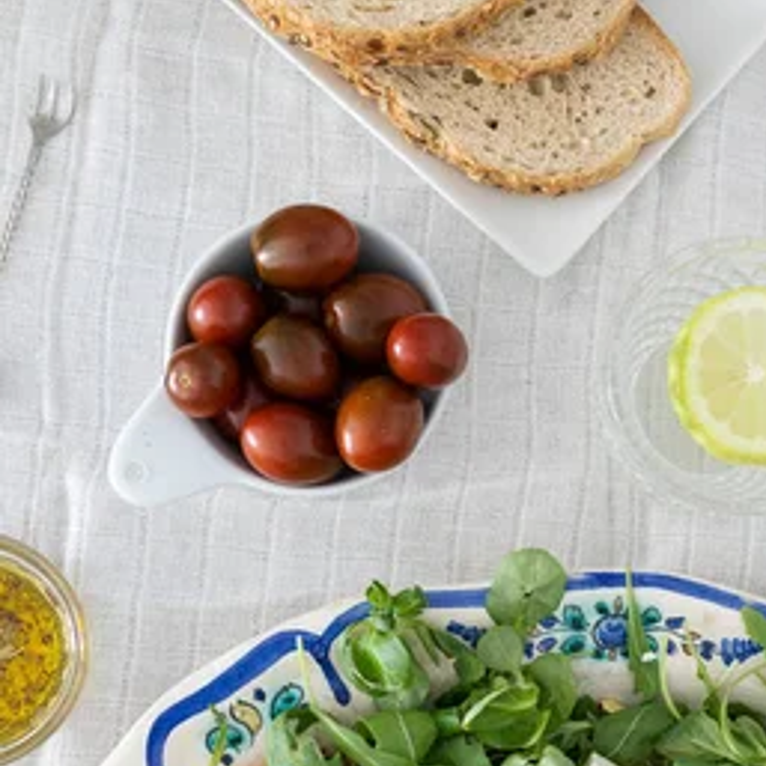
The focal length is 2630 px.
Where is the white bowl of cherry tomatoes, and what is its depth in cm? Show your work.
Position in the image: (293, 365)
Edges: (111, 481), (433, 275)
Size in the image = sqrt((433 - 111)**2 + (481 - 275)**2) = 382 px
Real size ~ 12.9 cm
Depth = focal length * real size / size in the image = 2630 * 12.9 / 382 = 88.8 cm
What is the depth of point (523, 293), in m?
0.959
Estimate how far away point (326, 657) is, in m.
0.912
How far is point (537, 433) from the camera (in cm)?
95.8
